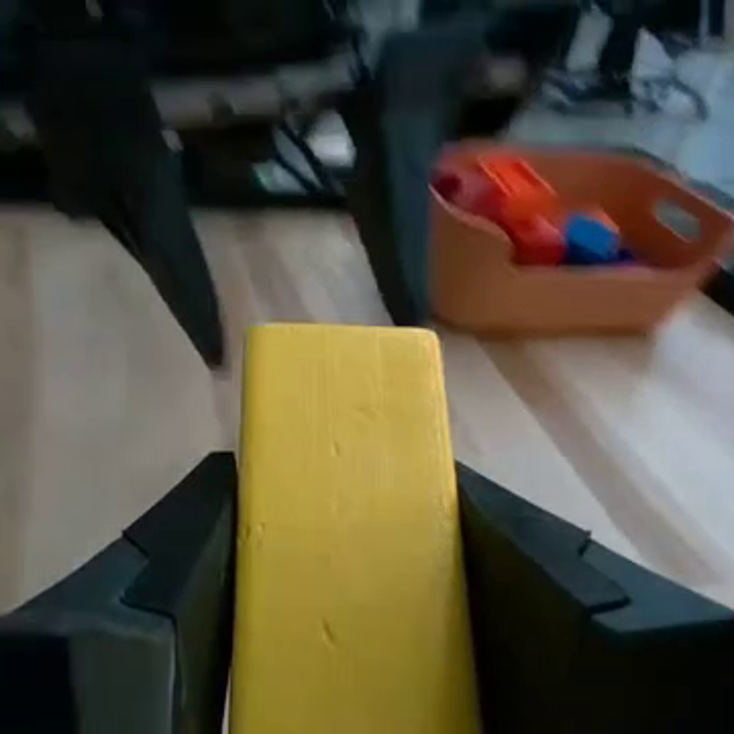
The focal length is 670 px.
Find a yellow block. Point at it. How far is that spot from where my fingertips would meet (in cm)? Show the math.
Where the fingertips would meet: pixel (337, 485), depth ≈ 10.9 cm
Yellow block: pixel (341, 508), depth ≈ 8.7 cm
Ahead = object depth − fingertip depth = 8.7 − 10.9 = -2.2 cm
Right of the fingertips ≈ -0.2 cm
Down from the fingertips ≈ -0.1 cm
Total distance = √(ahead² + right² + down²) = √((-2.2)² + (-0.2)² + (-0.1)²) = 2.2 cm
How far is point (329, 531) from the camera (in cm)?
8.6
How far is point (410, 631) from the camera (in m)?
0.081
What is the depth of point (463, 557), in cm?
8.9
